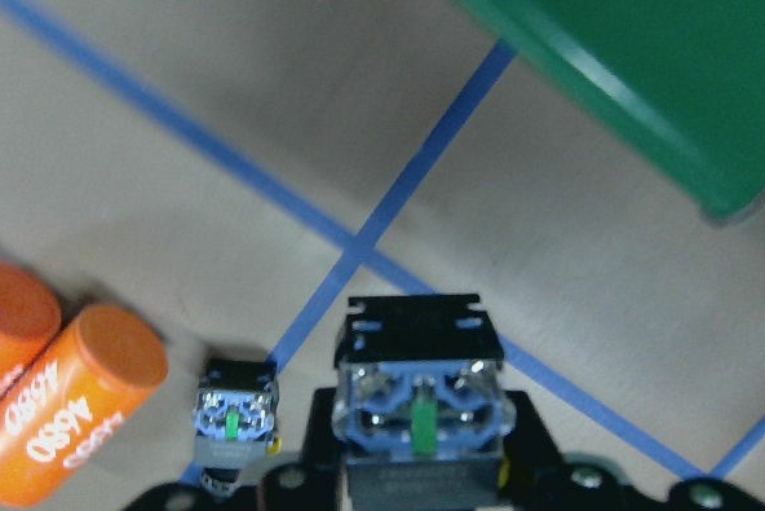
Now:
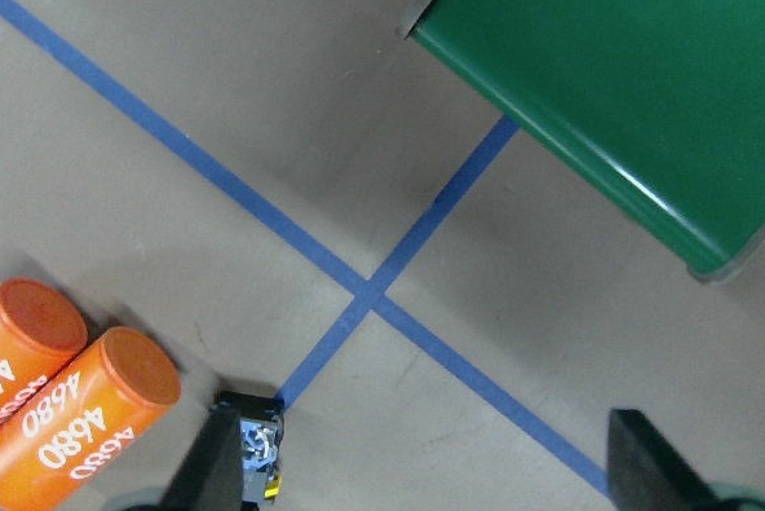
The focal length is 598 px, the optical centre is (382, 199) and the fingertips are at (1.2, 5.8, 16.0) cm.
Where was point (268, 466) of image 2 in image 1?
[266, 434]
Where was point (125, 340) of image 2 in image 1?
[102, 321]
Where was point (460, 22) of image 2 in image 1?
out of view
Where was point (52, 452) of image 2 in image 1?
[40, 446]
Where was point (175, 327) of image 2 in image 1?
[154, 297]
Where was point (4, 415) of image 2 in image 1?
out of view
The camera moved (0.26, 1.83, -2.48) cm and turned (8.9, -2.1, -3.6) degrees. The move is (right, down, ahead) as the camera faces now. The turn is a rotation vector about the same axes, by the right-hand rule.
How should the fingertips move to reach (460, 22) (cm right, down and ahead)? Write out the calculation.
Same point in image 1: out of view, so can't triangulate
Estimated depth ≈ 21.5 cm
Right of the camera = (x - centre x) · depth / focal length = (460 - 382) · 21.5 / 598 = 2.8 cm
Down from the camera = (y - centre y) · depth / focal length = (22 - 199) · 21.5 / 598 = -6.4 cm
Offset = (right, down, depth) - fingertips = (2.8, -6.4, 21.5) - (1.2, 5.8, 16.0) = (1.6, -12.2, 5.5) cm
Between the fingers? no
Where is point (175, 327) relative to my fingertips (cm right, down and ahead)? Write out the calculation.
Same point in image 1: (154, 297)
Lens distortion: small
With the camera's turn undone = (154, 297) rotated by (-8.9, 2.1, 3.6) degrees = (162, 379)
Parallax in y = 379 - 327 = 52 px
Pixels from centre = 379 - 199 = 180 px
Depth = (focal length · move down - pixels from centre · move ahead) / parallax = (598 · 1.83 - 180 · (-2.48)) / 52 = (1094.34 - (-446.4)) / 52 = 1540.74 / 52 = 29.6 cm
Right of the camera = (x - centre x) · depth / focal length = (175 - 382) · 29.6 / 598 = -10.2 cm
Down from the camera = (y - centre y) · depth / focal length = (327 - 199) · 29.6 / 598 = 6.3 cm
Offset = (right, down, depth) - fingertips = (-10.2, 6.3, 29.6) - (1.2, 5.8, 16.0) = (-11.4, 0.5, 13.6) cm
Between the fingers? no
